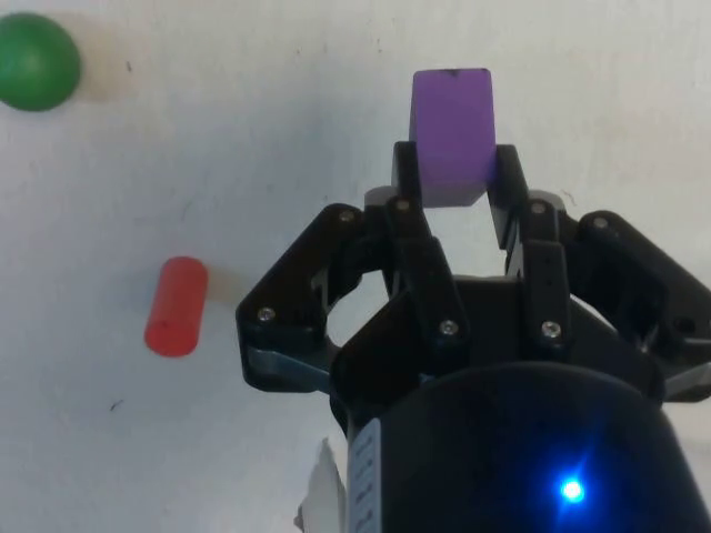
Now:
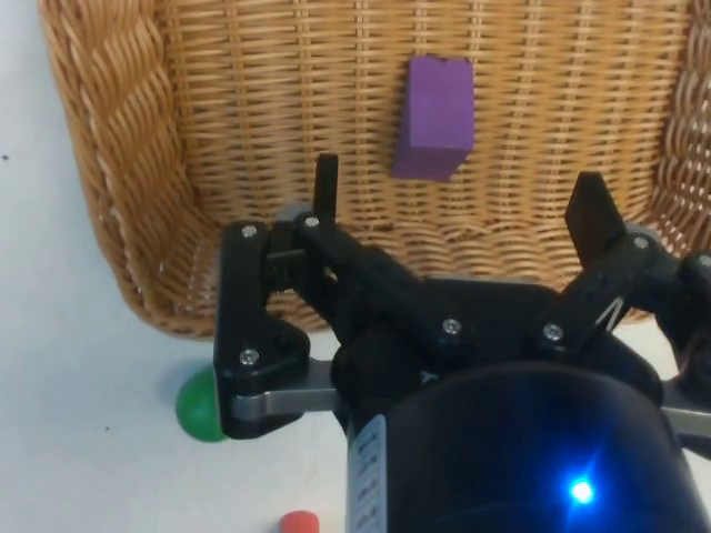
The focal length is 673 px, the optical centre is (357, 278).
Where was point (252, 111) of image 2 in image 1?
out of view
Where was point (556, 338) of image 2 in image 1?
moved
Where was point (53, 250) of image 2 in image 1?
out of view
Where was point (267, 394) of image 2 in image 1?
moved
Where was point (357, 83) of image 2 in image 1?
out of view
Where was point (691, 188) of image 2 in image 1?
out of view
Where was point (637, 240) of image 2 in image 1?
moved
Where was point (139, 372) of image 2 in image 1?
out of view
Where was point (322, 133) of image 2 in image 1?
out of view
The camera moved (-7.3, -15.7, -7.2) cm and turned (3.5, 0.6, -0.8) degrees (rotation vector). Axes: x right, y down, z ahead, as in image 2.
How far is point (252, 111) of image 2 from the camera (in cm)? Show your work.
Same point in image 1: out of view, so can't triangulate
Estimated depth ≈ 31.3 cm
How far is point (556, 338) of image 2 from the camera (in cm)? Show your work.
Same point in image 1: it moved, so can't triangulate
Estimated depth ≈ 13.2 cm
